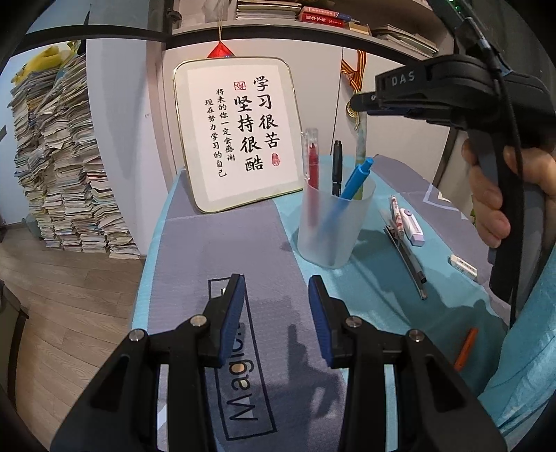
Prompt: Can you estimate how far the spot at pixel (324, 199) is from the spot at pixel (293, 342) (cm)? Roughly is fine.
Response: roughly 13cm

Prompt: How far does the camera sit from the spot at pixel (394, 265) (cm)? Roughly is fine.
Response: Looks like 24cm.

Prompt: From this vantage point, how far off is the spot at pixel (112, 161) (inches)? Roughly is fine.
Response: 20in or so.

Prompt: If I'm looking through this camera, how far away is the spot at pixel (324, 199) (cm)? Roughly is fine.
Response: It's about 18cm away.

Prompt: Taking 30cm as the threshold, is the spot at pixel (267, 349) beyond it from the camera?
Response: no

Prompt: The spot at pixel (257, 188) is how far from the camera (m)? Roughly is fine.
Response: Its depth is about 0.32m.

